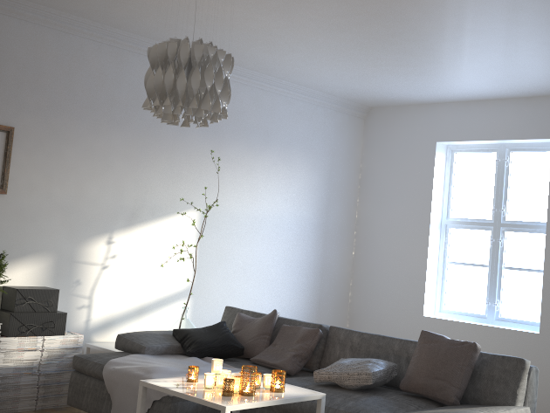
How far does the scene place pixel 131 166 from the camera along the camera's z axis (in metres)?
6.16

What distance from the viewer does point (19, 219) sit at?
18.1 ft

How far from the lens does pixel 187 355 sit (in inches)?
214

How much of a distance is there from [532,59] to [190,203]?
2.98m

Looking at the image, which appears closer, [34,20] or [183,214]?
[34,20]

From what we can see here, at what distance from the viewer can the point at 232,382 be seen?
3.87 metres

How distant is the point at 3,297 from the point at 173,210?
1571mm

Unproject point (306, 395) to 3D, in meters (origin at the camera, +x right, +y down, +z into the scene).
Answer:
(0.17, 0.98, 4.04)

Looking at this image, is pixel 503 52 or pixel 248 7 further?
pixel 503 52

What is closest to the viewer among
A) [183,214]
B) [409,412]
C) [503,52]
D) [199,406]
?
[409,412]

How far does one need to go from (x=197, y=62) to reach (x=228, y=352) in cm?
283

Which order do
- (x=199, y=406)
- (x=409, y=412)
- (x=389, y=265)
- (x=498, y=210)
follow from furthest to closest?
(x=389, y=265), (x=498, y=210), (x=199, y=406), (x=409, y=412)

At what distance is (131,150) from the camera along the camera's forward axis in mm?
6158

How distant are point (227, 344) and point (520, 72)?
310 cm

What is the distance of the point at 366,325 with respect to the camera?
26.1 ft

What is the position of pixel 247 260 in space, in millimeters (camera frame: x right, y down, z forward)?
(-248, 492, 7092)

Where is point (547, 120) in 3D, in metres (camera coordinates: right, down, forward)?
(2.43, -0.77, 6.77)

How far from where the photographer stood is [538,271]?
6.96 m

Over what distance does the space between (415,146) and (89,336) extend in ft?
12.1

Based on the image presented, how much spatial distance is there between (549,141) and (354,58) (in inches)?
81.3

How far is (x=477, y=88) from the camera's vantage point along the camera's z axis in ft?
22.2

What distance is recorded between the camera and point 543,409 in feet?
21.5

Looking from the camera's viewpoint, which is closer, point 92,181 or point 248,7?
point 248,7
